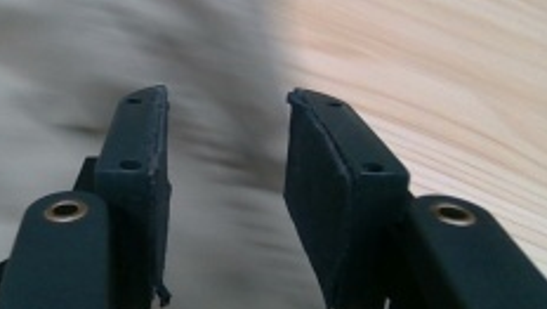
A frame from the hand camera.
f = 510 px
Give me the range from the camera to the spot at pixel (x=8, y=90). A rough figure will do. Looks like 15cm.
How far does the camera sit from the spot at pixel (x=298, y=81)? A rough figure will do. It's roughly 17cm from the lens.
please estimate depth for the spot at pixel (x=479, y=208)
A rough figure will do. Approximately 8cm.
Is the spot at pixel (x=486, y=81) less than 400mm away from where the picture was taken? Yes.
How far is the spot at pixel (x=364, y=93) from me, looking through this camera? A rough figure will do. Depth: 18cm.
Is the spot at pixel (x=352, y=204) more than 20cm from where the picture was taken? No.
